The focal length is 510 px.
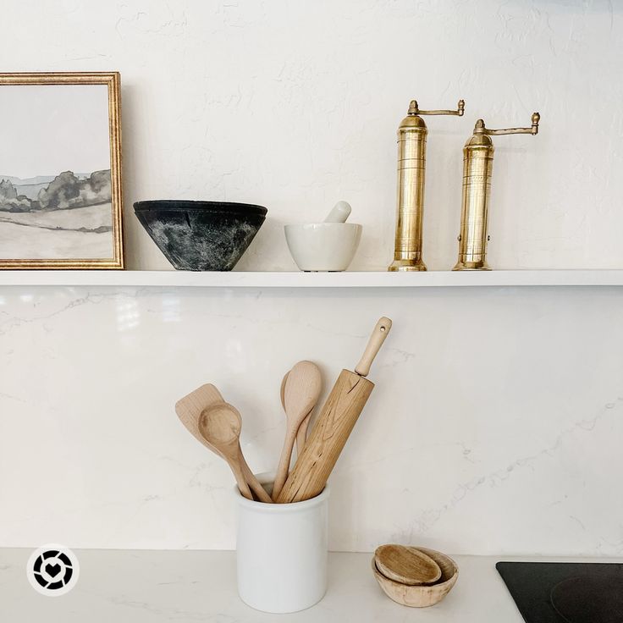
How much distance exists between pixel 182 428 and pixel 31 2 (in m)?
0.79

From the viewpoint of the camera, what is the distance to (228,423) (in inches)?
32.8

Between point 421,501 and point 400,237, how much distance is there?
1.64 feet

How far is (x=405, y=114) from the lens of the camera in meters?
0.89

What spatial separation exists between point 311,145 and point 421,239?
257 millimetres

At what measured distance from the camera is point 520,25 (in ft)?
2.88

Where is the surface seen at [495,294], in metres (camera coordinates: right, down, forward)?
(0.33, -0.03, 0.93)

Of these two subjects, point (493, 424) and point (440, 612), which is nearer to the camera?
point (440, 612)

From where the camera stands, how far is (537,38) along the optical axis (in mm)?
882

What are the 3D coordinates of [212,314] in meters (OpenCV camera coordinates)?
(-0.18, 0.01, 0.94)

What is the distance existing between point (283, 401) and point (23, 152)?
0.62 metres

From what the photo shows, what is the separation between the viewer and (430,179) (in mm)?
910

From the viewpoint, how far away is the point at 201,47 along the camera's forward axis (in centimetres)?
89

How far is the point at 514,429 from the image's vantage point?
0.96m

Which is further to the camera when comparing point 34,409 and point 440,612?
point 34,409

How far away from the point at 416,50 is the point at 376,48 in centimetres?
7

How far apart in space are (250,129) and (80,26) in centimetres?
34

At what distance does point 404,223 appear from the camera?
2.78 feet

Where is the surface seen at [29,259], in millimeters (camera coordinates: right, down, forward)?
(-487, -90, 886)

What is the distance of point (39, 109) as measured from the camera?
2.86 ft
